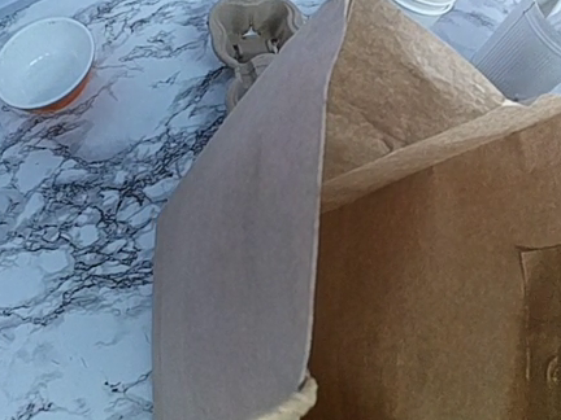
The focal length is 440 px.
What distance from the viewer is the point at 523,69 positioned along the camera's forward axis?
44.3cm

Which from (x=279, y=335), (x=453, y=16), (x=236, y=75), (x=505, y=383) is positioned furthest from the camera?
(x=453, y=16)

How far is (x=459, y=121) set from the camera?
0.153 metres

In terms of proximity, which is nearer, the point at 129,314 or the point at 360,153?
the point at 360,153

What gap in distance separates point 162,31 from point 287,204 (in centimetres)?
46.5

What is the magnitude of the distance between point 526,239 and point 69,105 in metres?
0.458

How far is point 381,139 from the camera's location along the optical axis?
171 millimetres

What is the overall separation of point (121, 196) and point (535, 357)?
385mm

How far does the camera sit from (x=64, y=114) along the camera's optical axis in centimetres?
44.0

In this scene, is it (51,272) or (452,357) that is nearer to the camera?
(452,357)

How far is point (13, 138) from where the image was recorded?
0.425m

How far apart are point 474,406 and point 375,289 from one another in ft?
0.258

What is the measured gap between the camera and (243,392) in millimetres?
108

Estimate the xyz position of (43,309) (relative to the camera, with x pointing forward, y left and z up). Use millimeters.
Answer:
(381, 233, -97)

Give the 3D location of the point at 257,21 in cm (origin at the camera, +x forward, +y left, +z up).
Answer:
(47.7, 2.7, 21.9)

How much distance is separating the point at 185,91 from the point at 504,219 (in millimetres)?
378

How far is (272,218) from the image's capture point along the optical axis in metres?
0.108

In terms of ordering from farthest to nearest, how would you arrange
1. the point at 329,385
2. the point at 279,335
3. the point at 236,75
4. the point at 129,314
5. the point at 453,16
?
1. the point at 453,16
2. the point at 236,75
3. the point at 129,314
4. the point at 329,385
5. the point at 279,335

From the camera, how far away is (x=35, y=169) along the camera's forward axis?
0.419 meters

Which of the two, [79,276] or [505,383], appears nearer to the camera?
[505,383]

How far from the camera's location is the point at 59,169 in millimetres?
422

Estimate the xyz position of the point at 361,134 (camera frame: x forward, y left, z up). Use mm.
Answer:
(169, -32, 30)

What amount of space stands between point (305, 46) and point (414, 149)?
0.081m
